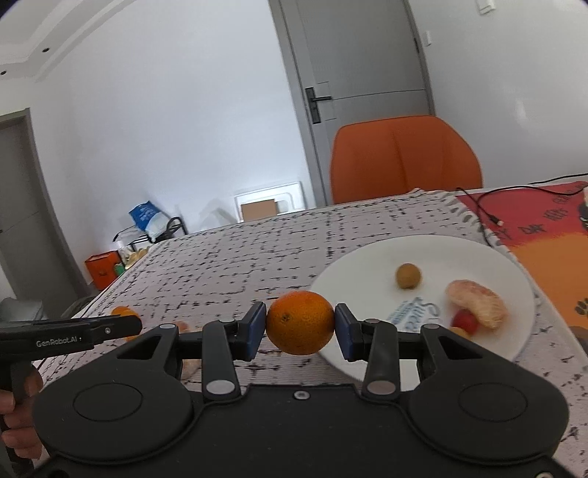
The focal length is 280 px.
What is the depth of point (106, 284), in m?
2.103
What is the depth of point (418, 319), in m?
0.229
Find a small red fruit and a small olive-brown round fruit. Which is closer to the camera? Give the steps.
Small red fruit: at (465, 321), depth ≈ 18.4 cm
Small olive-brown round fruit: at (408, 275), depth ≈ 26.3 cm
Comparison: 18.4 < 26.3
Closer: small red fruit
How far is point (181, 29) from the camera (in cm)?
133.1
